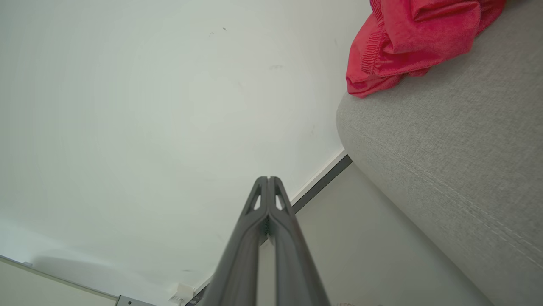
I'm wondering how far pixel column 252, row 87 is from the seat at column 458, row 161. Use inches. Round it.
about 21 inches
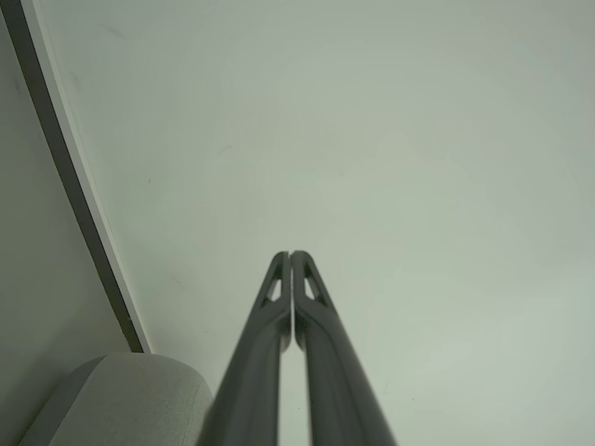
I'm wondering how far the wall at column 292, row 198 is from pixel column 519, row 350. Use inches. Round it.
about 34 inches
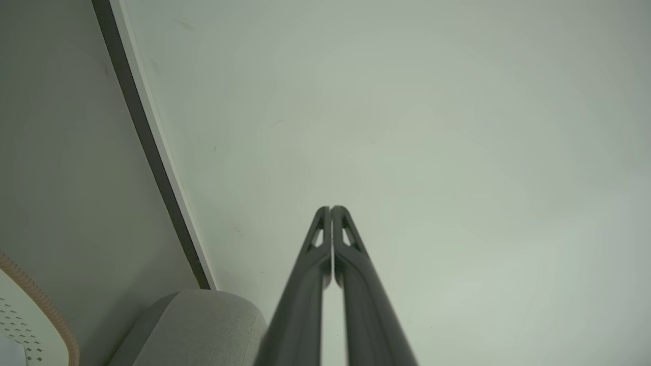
I'm wondering how far pixel column 103, row 317 is from pixel column 124, row 229. Use inches. Round it.
about 8 inches
